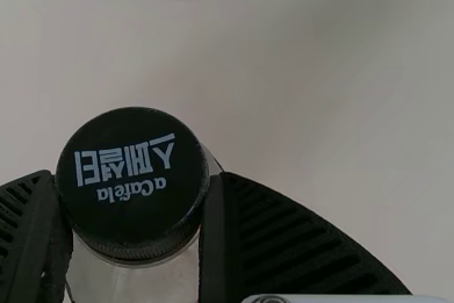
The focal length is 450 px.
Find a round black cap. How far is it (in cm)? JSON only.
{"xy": [131, 175], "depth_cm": 11.7}
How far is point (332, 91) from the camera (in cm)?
36.4
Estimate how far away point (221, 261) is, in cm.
9.0
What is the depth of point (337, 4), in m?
0.410
